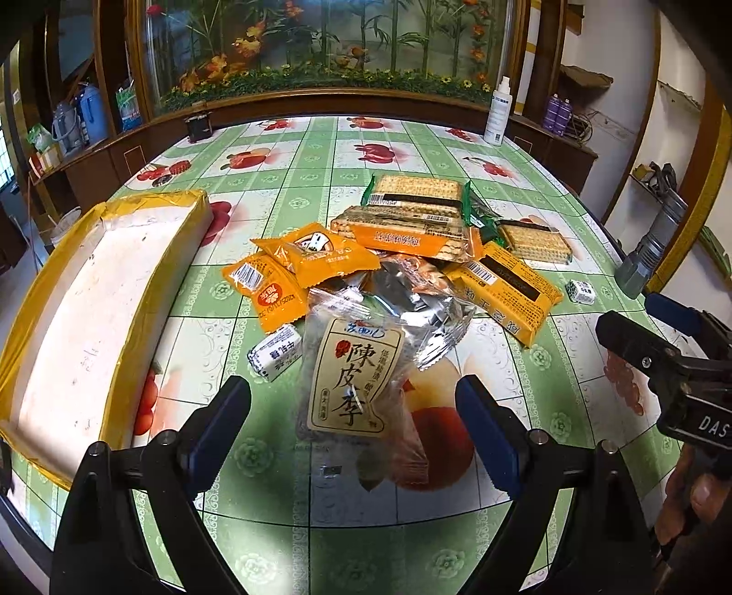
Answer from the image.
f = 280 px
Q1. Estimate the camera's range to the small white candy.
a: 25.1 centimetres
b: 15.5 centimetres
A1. b: 15.5 centimetres

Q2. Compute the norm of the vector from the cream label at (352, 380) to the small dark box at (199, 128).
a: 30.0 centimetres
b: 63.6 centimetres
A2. b: 63.6 centimetres

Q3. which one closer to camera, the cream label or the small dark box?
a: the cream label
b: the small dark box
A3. a: the cream label

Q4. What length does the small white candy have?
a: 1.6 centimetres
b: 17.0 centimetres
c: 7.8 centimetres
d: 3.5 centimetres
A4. d: 3.5 centimetres

